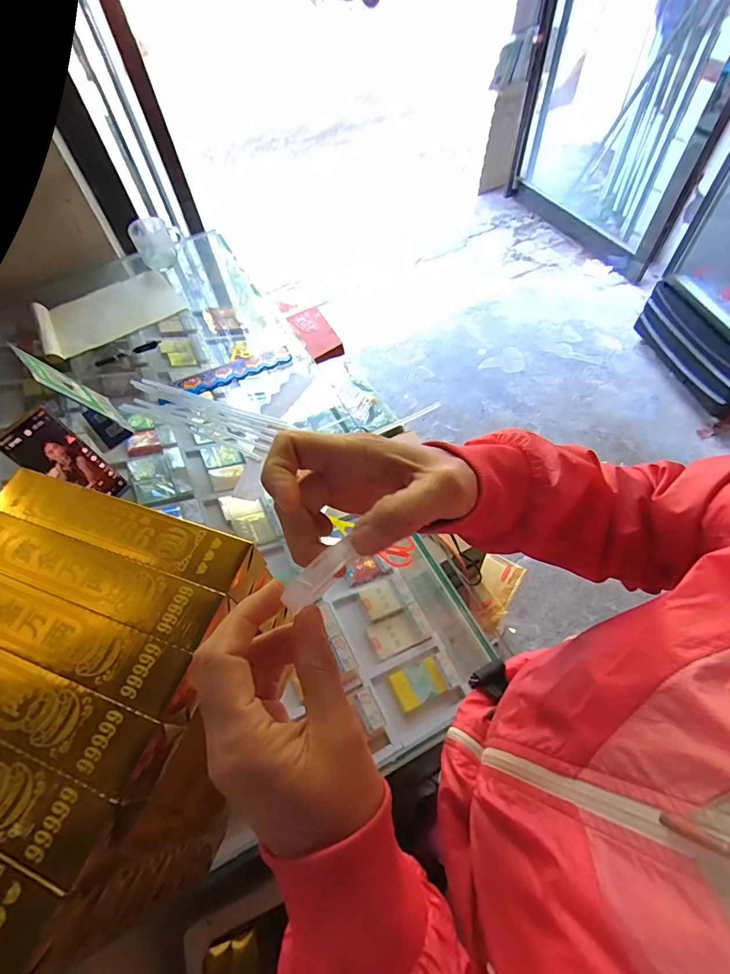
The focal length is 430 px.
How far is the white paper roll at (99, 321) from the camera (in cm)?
88.3
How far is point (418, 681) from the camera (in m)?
0.671
